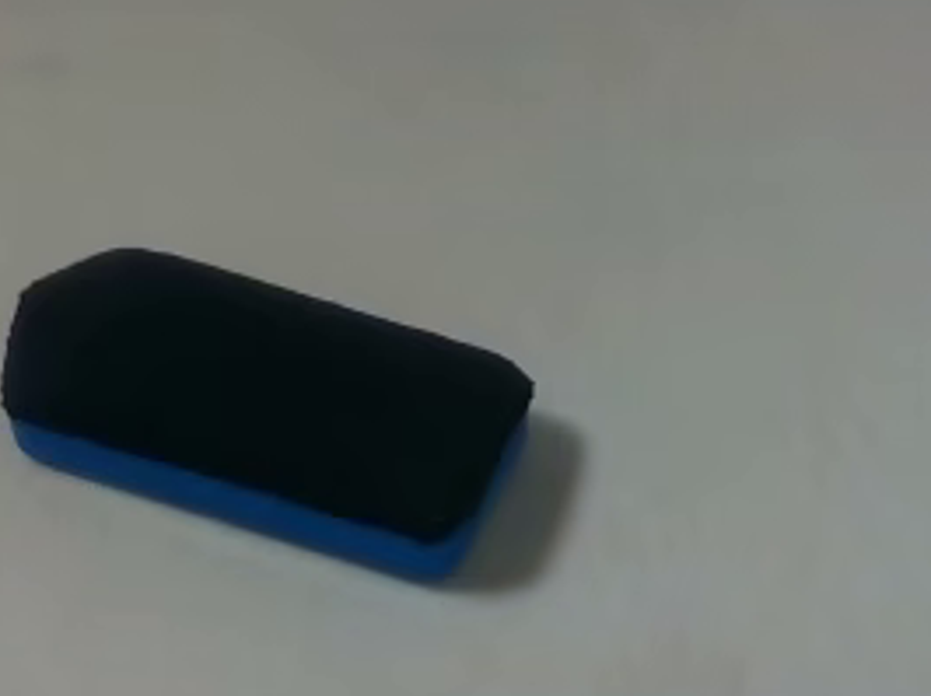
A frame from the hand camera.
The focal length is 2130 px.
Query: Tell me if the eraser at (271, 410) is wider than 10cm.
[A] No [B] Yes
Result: [A] No
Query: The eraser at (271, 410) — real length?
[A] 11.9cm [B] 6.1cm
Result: [A] 11.9cm
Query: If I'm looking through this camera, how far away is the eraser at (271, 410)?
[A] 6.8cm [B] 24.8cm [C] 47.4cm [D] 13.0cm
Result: [C] 47.4cm
